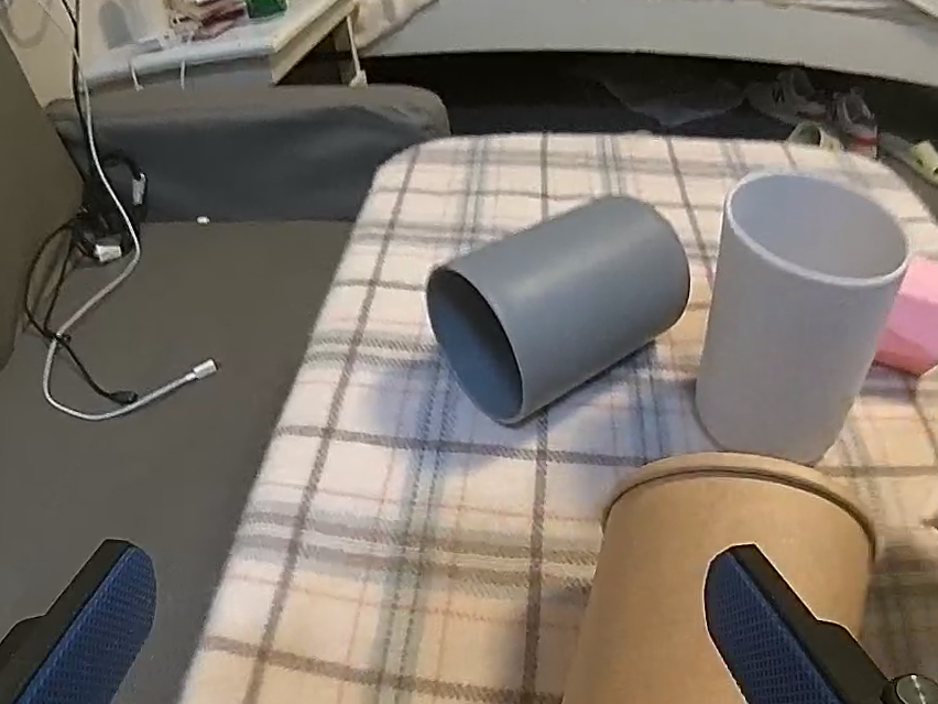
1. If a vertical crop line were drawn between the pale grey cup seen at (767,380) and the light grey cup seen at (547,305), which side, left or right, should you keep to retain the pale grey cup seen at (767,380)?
right
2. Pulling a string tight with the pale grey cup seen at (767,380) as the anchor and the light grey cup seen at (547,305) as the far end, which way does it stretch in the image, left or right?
left
